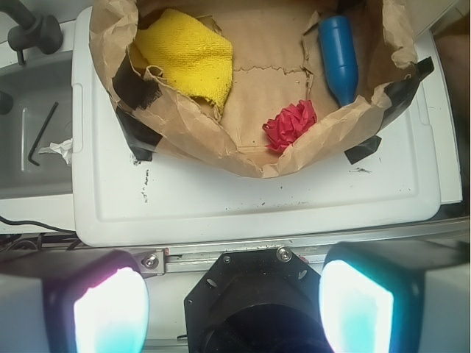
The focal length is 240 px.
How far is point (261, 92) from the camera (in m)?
0.26
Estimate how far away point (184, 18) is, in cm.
24.6
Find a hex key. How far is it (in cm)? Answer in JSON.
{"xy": [40, 135], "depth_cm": 33.0}
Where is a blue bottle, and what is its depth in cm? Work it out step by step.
Location: (339, 59)
Edges: (323, 63), (355, 58)
Apparent span = sqrt((355 - 323)**2 + (63 - 58)**2) = 32 px
Physical span ~ 3.1 cm
Distance from the camera = focal length * physical span / apparent span = 240 * 3.1 / 32 = 23.2 cm
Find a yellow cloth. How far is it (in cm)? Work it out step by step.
Location: (188, 54)
Edges: (145, 29), (231, 81)
Apparent span = sqrt((231 - 145)**2 + (81 - 29)**2) = 100 px
Physical span ~ 10.4 cm
Distance from the camera = focal length * physical span / apparent span = 240 * 10.4 / 100 = 25.0 cm
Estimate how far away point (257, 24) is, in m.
0.26
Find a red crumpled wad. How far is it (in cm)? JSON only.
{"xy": [291, 123], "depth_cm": 21.8}
